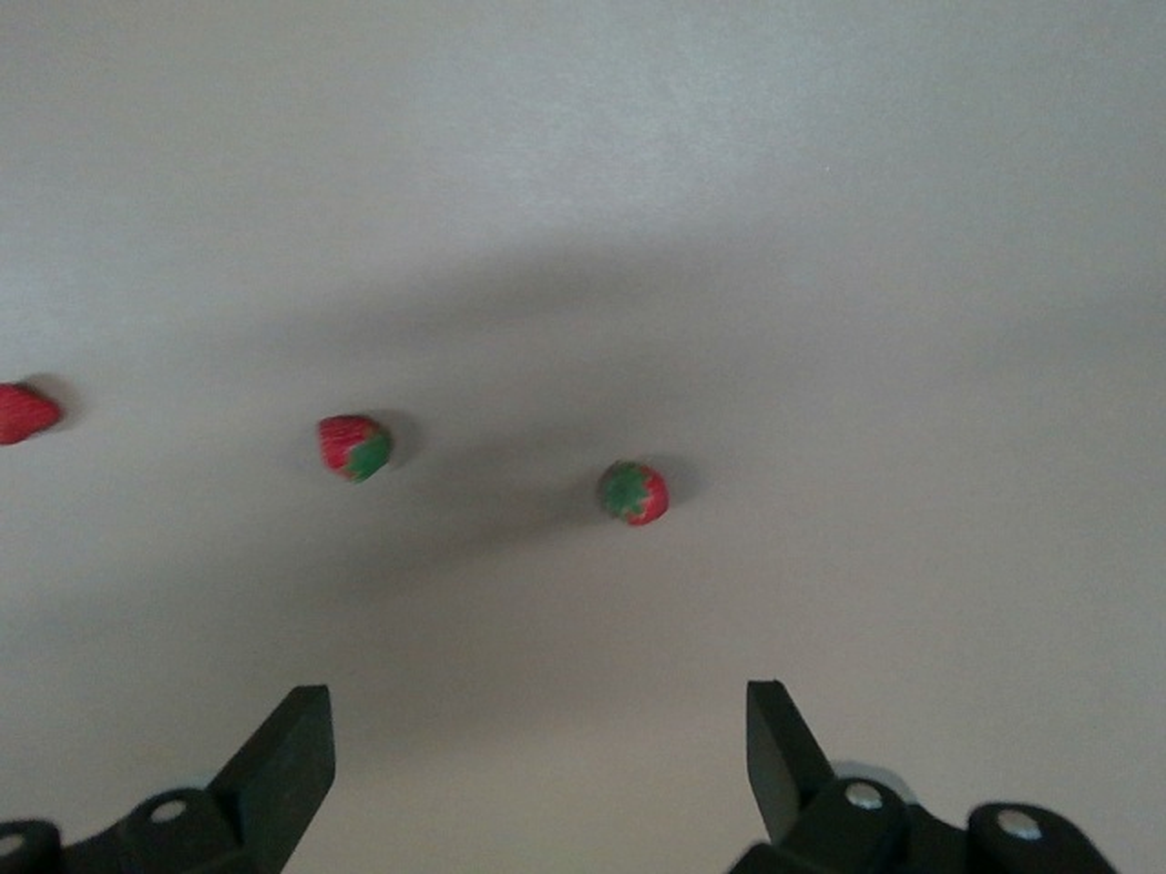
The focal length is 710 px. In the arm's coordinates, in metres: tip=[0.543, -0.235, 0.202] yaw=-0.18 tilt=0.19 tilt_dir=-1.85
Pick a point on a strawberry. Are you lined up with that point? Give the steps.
Strawberry: at (26, 410)
Spot straight below the gripper: (569, 431)
Offset right in the picture ≈ -0.271 m
Offset up in the picture ≈ 0.019 m
Picture right, in the arm's axes = (cos(yaw), sin(yaw)) = (cos(-0.18), sin(-0.18)) = (0.984, -0.179)
Picture up, in the arm's axes = (-sin(yaw), cos(yaw)) = (0.179, 0.984)
Move = offset right × picture right + offset up × picture up = -0.271 × (0.984, -0.179) + 0.019 × (0.179, 0.984) = (-0.263, 0.067) m
Goal = tip + move = (0.543, -0.235) + (-0.263, 0.067) = (0.280, -0.168) m
Length of the move = √((-0.263)² + 0.067²) = 0.271 m
Lined up (within 0.02 m)? 0.271 ≥ 0.02, so no
